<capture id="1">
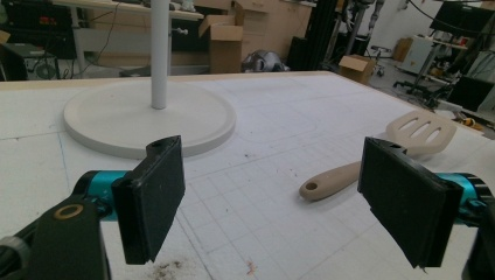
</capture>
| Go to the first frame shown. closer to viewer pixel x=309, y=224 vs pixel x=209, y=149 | Pixel x=309, y=224 |
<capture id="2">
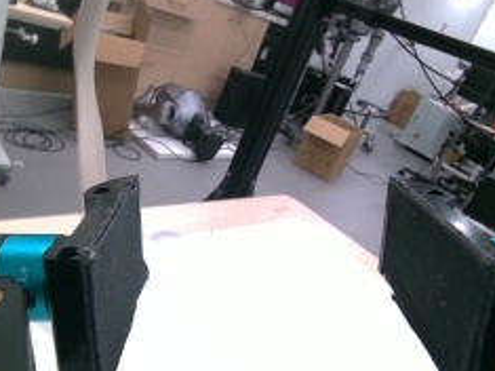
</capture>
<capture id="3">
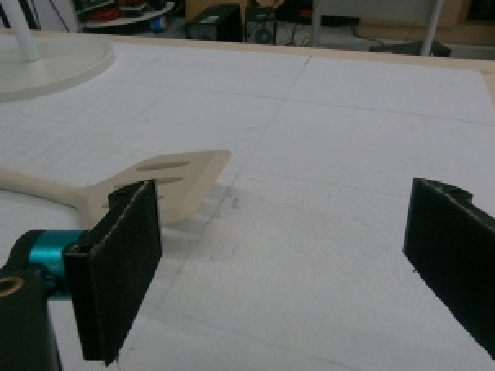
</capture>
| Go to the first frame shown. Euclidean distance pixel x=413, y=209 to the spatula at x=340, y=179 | 19 cm |
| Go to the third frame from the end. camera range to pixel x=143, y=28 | 224 cm |
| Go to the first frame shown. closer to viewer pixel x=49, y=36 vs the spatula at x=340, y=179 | The spatula at x=340, y=179 |
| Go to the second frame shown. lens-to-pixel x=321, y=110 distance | 373 cm |
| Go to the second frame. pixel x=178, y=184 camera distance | 223 cm |
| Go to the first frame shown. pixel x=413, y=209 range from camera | 7 cm |
